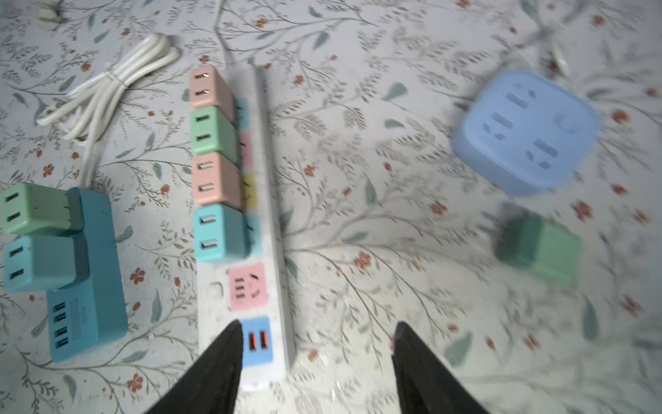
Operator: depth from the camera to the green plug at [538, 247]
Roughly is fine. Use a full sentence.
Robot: The range from the camera to the green plug at [538, 247] is 7 in.
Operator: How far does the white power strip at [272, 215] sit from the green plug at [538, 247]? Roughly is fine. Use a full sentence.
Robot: Taking depth into account, the green plug at [538, 247] and the white power strip at [272, 215] are 9 in apart.
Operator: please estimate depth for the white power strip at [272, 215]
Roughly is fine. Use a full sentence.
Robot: The white power strip at [272, 215] is at a depth of 9 in.
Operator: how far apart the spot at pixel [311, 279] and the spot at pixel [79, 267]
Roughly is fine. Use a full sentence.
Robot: From the spot at pixel [311, 279] to the spot at pixel [79, 267] it is 9 in.
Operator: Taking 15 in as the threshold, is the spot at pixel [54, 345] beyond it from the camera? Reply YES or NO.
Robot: NO.
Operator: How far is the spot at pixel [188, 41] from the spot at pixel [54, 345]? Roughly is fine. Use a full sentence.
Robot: The vector from the spot at pixel [188, 41] to the spot at pixel [54, 345] has a length of 14 in.
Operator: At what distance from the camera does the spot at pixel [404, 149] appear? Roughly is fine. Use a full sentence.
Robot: By my estimate, the spot at pixel [404, 149] is 10 in from the camera.
